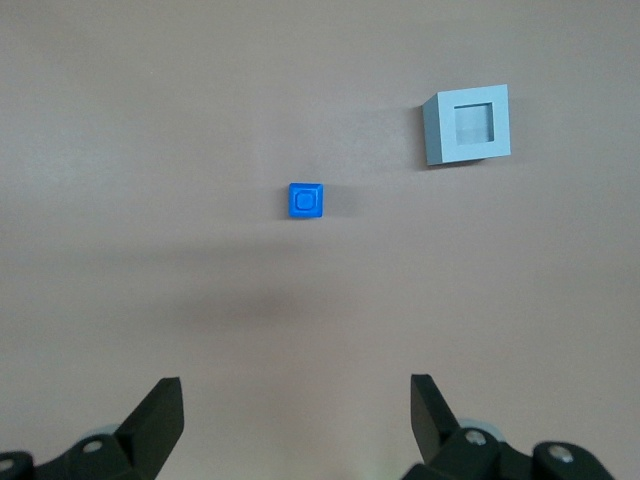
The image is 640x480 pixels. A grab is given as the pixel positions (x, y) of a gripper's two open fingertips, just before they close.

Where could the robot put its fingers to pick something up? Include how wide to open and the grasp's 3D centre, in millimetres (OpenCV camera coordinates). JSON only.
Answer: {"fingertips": [[282, 200], [329, 200]], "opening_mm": 66, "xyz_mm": [-26, -57, 545]}

